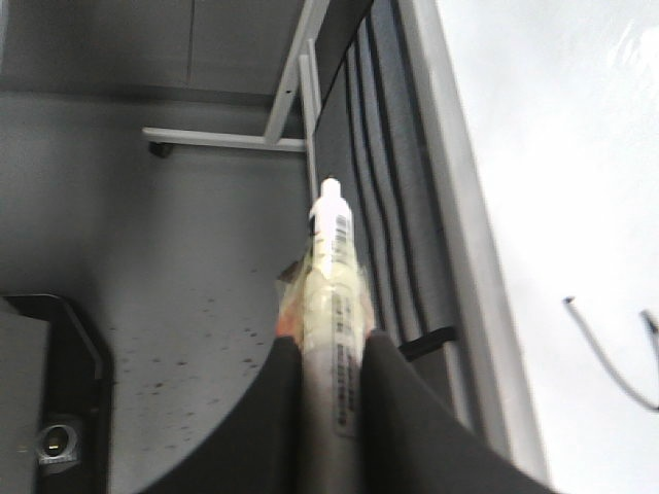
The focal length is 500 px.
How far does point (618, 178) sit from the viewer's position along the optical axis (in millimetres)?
288

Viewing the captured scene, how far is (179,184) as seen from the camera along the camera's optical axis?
1.19 meters

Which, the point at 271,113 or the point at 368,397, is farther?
the point at 271,113

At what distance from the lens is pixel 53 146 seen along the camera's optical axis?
114.8 cm

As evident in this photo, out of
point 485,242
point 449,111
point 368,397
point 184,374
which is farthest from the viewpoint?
point 184,374

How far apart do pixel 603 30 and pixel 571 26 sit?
0.02 metres

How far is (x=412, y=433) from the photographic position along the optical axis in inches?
2.94

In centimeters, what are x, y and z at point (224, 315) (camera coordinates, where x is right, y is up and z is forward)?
(-23.5, -17.1, 109.0)

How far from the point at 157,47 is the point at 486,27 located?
866mm

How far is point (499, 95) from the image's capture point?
0.35m

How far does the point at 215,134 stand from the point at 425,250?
2.898 ft

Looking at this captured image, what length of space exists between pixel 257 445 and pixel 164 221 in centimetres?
113.5

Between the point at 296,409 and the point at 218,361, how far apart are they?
3.318ft

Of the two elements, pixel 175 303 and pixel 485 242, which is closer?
pixel 485 242

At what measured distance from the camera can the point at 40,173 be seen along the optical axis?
1.11 metres

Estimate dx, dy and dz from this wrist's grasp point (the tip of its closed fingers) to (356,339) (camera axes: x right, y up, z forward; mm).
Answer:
(5, 8, 1)

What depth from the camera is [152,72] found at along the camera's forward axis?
1.13 metres

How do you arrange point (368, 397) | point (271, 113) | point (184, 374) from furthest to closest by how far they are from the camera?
point (271, 113) → point (184, 374) → point (368, 397)

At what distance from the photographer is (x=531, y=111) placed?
330 millimetres

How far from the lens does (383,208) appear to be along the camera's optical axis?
52.6 cm

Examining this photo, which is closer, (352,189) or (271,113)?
(352,189)

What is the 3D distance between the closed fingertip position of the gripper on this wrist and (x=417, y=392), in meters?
0.03

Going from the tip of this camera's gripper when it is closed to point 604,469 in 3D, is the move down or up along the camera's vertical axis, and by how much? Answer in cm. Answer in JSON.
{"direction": "down", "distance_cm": 8.8}

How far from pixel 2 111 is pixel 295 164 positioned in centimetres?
66.9

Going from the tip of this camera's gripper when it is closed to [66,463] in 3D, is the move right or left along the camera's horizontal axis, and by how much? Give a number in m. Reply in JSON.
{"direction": "left", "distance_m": 0.394}

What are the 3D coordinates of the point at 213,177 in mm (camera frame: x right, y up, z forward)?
(-290, 141, 1217)

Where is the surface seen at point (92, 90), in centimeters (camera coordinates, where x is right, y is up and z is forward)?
(-55.9, 33.8, 117.7)
